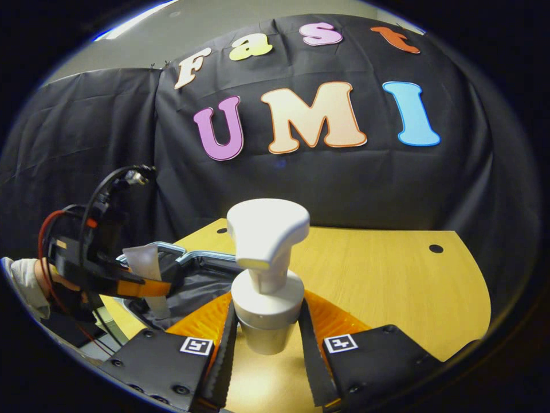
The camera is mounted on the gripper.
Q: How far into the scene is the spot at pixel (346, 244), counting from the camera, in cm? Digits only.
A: 58.2
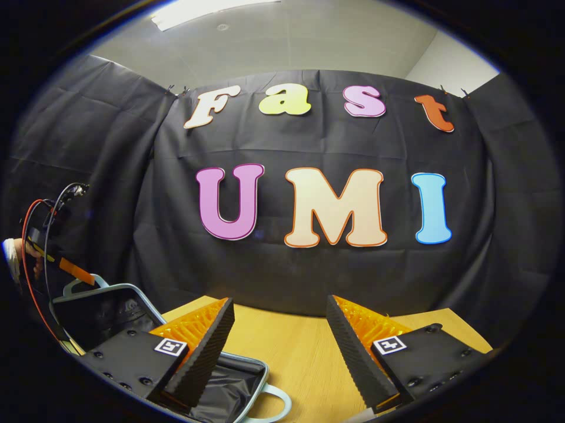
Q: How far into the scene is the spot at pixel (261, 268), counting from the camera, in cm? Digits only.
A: 66.8
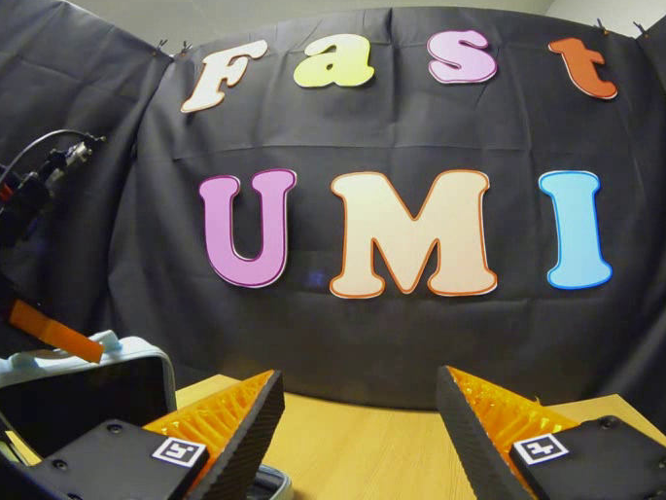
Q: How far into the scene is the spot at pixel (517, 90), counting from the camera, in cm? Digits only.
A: 60.5
